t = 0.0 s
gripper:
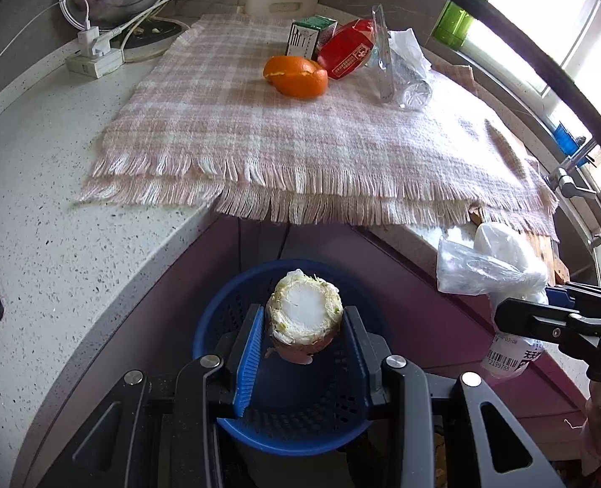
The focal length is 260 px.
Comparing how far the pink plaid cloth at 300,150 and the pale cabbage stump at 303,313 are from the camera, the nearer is the pale cabbage stump.
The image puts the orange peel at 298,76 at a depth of twenty-three centimetres.
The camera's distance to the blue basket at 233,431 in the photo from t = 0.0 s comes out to twenty-three centimetres.
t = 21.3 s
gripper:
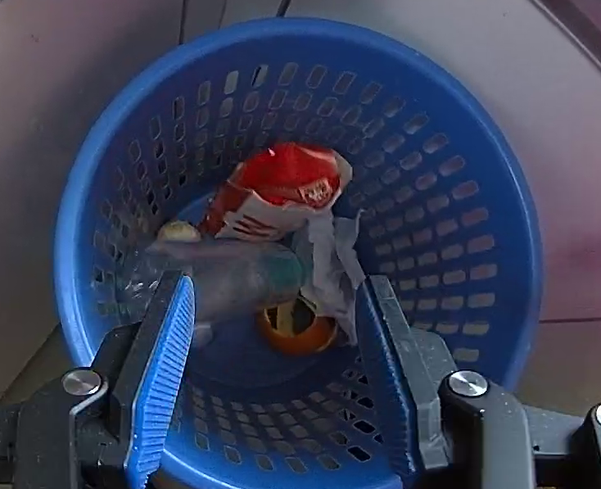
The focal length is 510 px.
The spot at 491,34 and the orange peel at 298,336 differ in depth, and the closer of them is the spot at 491,34.
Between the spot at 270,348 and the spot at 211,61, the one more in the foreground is the spot at 211,61.
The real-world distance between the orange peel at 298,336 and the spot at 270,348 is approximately three centimetres.
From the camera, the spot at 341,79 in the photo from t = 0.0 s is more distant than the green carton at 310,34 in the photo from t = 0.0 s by four centimetres.
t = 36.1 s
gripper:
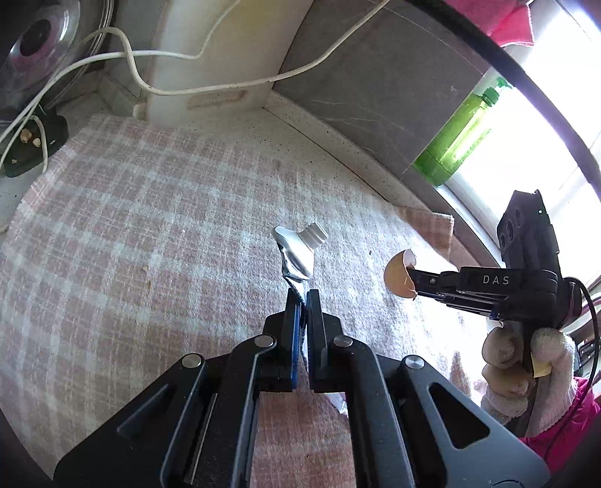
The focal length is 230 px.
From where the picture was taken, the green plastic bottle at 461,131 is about thirty-five centimetres away.
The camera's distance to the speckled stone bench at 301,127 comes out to forty-two centimetres.
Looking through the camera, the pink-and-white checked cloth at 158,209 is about nineteen centimetres away.
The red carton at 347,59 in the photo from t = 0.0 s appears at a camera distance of twenty-eight centimetres.
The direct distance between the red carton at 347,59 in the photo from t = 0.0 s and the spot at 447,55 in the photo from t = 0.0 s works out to forty-five centimetres.
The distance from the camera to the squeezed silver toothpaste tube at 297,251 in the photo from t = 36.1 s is twelve centimetres.
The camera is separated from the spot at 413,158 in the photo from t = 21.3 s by thirty-four centimetres.
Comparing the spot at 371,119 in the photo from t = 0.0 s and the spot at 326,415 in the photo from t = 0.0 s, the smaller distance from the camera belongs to the spot at 371,119 in the photo from t = 0.0 s.
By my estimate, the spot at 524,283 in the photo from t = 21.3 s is twenty-eight centimetres from the camera.
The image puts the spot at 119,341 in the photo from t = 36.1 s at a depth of twelve centimetres.
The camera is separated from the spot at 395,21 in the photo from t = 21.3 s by twenty-seven centimetres.
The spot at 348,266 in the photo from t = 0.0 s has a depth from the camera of thirty-five centimetres.
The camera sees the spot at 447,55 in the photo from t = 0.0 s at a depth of forty-six centimetres.
